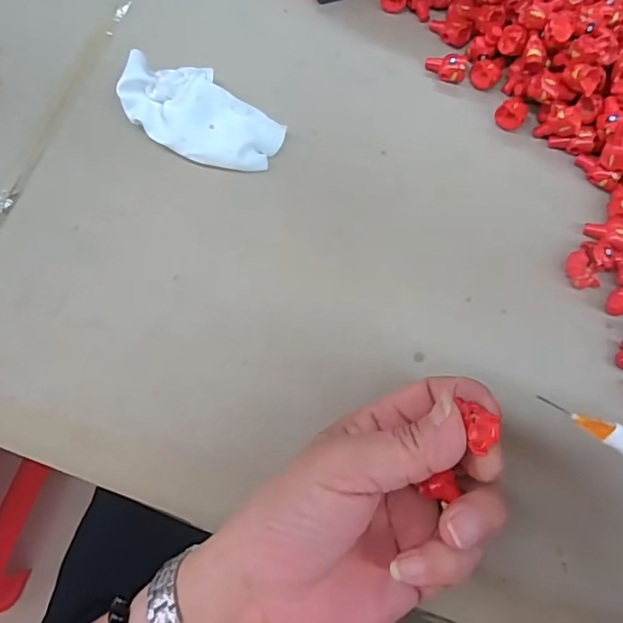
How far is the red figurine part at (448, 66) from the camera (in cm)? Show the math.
Endpoints: (423, 64), (468, 64)
Real size ≈ 2.8 cm
Size in pixels = 468 − 423 = 45 px
Focal length ≈ 530 px
Depth = focal length × real size / size in pixels = 530 × 2.8 / 45 = 33.0 cm
